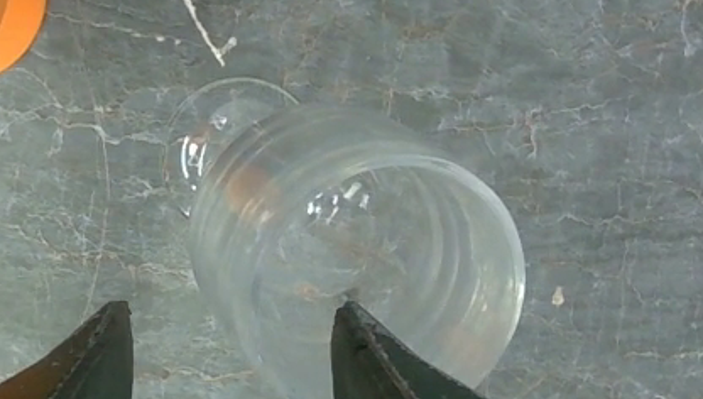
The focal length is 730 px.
The camera depth at the spot at pixel (29, 26) is 10.7 inches.
The camera depth at the spot at pixel (147, 65) is 11.5 inches.
The camera depth at the spot at pixel (14, 166) is 11.1 inches.
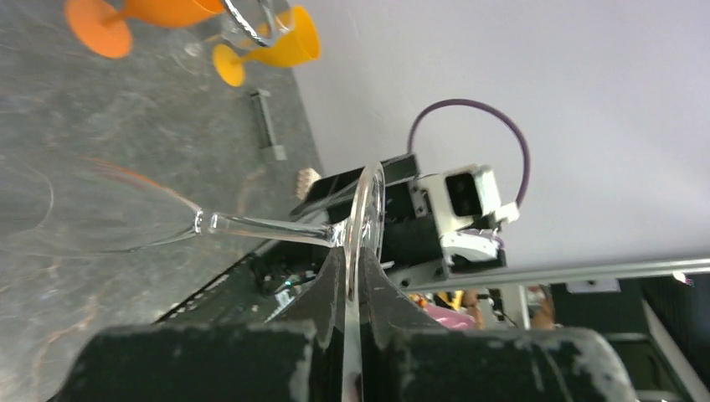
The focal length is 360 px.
The camera depth at the spot at pixel (232, 147) is 24.3 inches.
The camera depth at the spot at pixel (122, 320) is 15.9 inches.
The camera depth at the spot at pixel (688, 213) is 28.6 inches.
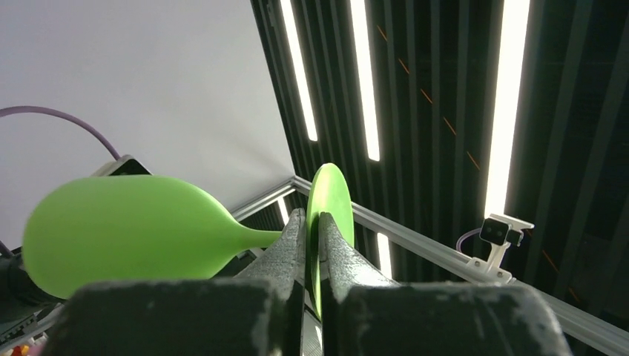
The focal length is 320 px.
The camera depth at the spot at pixel (372, 195) is 104.8 inches.
The camera depth at the spot at pixel (368, 53) is 79.3 inches.
The camera depth at the spot at pixel (175, 38) is 27.8 inches.
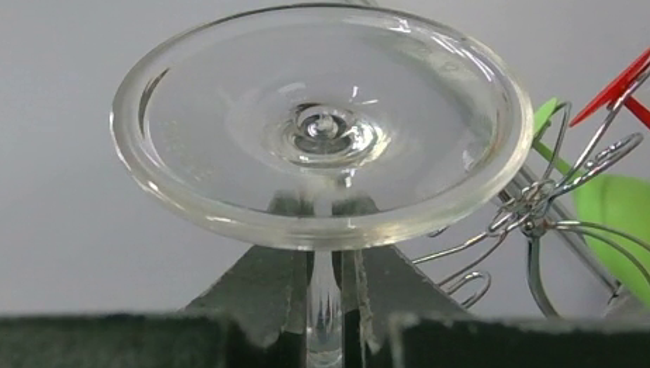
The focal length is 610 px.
The camera depth at the spot at pixel (149, 177) is 3.7 inches.
The camera depth at the spot at pixel (324, 33) is 4.7 inches.
The camera depth at the spot at pixel (199, 288) is 31.7 inches.
